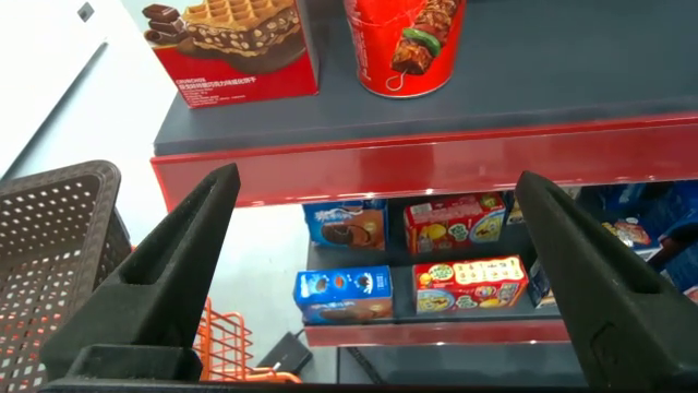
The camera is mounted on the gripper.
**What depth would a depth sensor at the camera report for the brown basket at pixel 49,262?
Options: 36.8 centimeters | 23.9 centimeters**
36.8 centimeters

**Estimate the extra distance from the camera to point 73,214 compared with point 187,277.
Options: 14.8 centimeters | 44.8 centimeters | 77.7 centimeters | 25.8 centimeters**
25.8 centimeters

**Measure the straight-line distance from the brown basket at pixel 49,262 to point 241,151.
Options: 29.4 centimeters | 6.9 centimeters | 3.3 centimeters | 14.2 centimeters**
29.4 centimeters

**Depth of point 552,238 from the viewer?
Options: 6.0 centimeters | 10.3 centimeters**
10.3 centimeters

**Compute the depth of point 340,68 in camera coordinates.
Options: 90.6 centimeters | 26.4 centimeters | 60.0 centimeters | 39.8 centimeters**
26.4 centimeters

